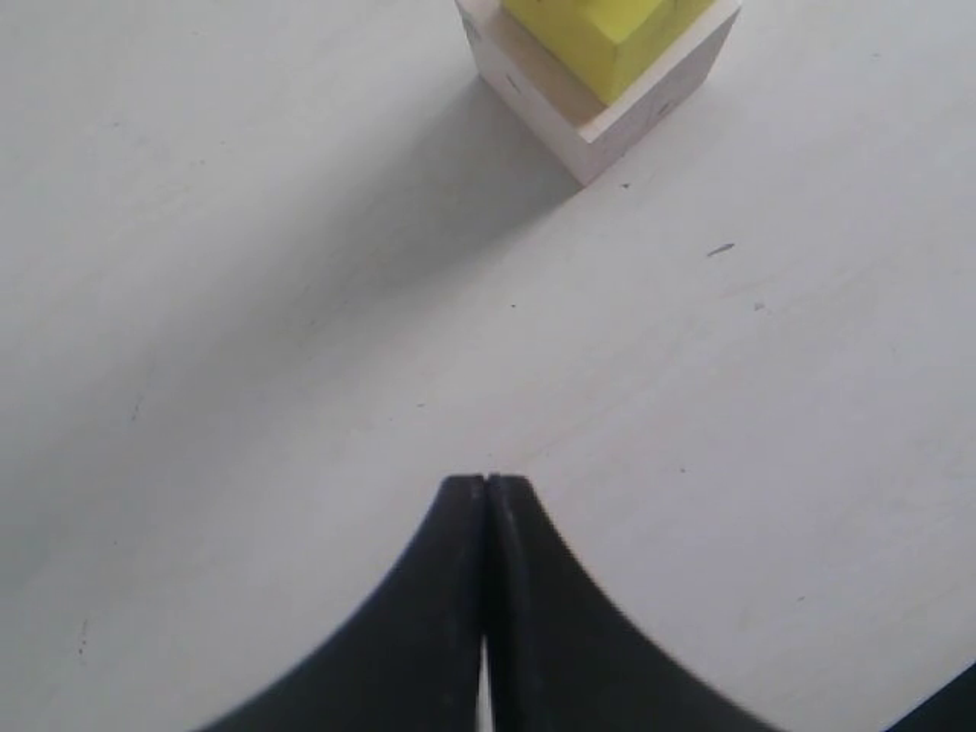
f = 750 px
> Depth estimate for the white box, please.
Approximately 29.3 centimetres
